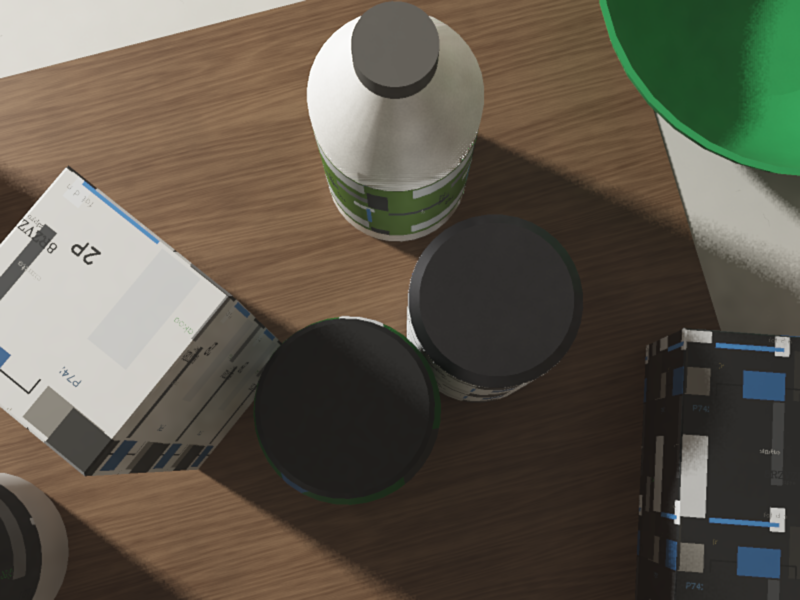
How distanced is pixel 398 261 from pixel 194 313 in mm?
211

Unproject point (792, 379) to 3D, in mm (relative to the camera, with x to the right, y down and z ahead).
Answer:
(160, 32, 469)

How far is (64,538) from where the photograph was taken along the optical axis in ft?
1.75

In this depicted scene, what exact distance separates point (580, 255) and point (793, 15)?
0.16 meters

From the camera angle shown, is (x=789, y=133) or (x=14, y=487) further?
(x=789, y=133)

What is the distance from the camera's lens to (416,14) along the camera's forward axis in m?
0.39

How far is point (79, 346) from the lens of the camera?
1.158ft

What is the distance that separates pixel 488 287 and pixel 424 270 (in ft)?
0.08

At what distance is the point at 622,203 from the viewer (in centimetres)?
55.8

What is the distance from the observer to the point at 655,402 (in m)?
0.52

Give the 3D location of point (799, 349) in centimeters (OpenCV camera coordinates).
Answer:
(16.4, 2.0, 47.1)

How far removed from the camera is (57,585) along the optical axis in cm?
52.7

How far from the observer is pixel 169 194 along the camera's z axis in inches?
22.02

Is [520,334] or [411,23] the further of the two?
[520,334]

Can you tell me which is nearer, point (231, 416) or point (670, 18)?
point (231, 416)

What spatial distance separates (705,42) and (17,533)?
391 mm

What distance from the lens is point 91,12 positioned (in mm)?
573
